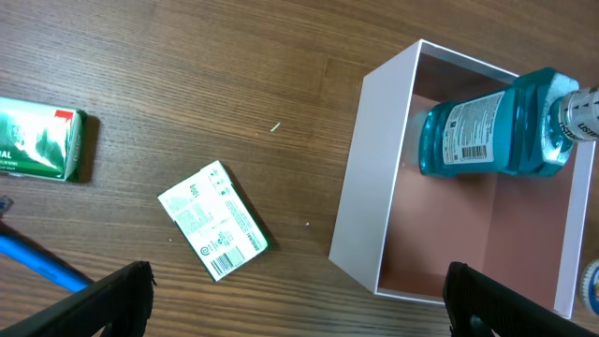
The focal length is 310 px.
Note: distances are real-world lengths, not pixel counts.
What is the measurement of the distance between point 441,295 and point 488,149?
0.421ft

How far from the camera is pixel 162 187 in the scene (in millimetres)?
265

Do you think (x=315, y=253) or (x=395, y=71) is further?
(x=315, y=253)

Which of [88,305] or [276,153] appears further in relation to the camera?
[276,153]

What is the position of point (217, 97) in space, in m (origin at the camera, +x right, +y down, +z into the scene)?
(-0.076, -0.065, 0.278)

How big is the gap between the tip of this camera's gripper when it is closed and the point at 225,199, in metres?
0.167

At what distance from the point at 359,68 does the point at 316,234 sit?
17.5 centimetres

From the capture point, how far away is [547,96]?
0.663ft

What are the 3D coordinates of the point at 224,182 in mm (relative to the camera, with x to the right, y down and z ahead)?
(-63, 11, 250)

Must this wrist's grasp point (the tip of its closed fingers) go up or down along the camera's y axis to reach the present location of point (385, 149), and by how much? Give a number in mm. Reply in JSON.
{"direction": "up", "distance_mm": 49}

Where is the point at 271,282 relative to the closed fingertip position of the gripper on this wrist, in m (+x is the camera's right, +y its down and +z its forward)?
(-0.026, 0.073, 0.191)

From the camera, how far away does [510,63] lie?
1.193ft

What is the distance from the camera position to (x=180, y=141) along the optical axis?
269 mm

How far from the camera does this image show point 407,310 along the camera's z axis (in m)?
0.321

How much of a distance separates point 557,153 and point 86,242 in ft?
1.177

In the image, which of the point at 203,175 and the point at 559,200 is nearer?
the point at 203,175

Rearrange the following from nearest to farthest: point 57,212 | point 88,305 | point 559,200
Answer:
point 88,305 → point 57,212 → point 559,200

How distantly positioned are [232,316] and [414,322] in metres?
0.192

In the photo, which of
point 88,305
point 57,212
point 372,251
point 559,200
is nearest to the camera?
point 88,305

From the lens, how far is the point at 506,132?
22.5 centimetres

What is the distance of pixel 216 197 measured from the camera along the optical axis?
0.248m

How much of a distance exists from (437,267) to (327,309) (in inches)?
5.16

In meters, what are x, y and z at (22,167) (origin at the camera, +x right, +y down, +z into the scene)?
(-0.202, -0.001, 0.219)

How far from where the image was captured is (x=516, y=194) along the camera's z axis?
0.325m

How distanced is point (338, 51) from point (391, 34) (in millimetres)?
67

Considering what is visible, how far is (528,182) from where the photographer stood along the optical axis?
0.315 metres

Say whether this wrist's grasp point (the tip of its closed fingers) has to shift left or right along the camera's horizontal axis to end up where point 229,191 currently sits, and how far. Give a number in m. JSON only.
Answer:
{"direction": "left", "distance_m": 0.057}
